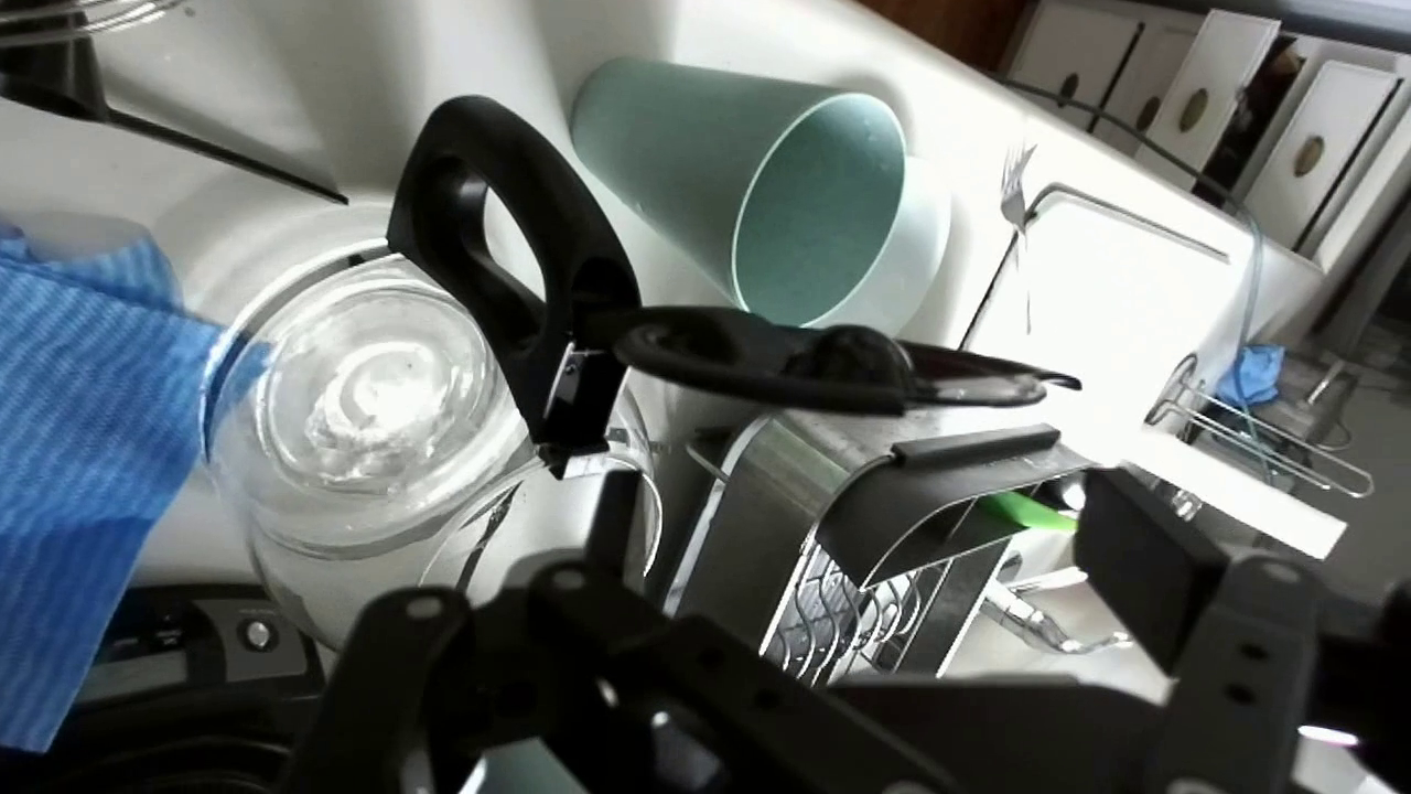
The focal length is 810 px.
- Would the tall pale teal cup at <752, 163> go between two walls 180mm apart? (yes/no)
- Yes
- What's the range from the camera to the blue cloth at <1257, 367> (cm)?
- About 137.3cm
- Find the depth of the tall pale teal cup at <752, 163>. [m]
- About 0.263m
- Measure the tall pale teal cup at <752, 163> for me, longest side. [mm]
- About 129mm
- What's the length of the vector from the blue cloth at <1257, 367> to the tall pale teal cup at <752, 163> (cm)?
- About 143.7cm
